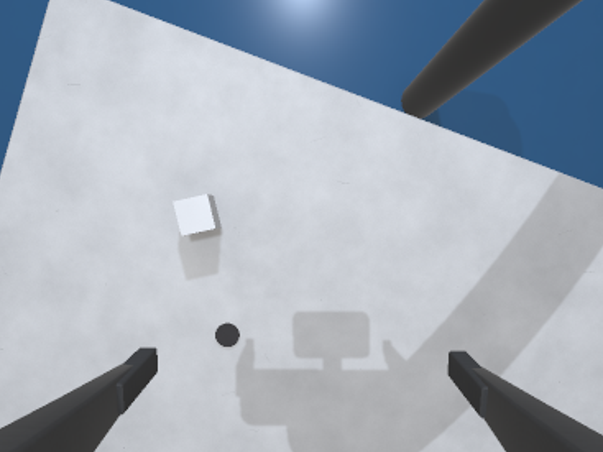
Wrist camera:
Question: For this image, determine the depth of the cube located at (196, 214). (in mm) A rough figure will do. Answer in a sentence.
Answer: The depth of the cube located at (196, 214) is 370 millimetres.

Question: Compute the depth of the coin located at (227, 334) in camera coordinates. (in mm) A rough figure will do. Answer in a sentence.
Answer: From the viewpoint of this photo, the coin located at (227, 334) is 400 millimetres away.

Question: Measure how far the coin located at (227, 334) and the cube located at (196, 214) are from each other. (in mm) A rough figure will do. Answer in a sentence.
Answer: The distance from the coin located at (227, 334) to the cube located at (196, 214) is 119 millimetres.

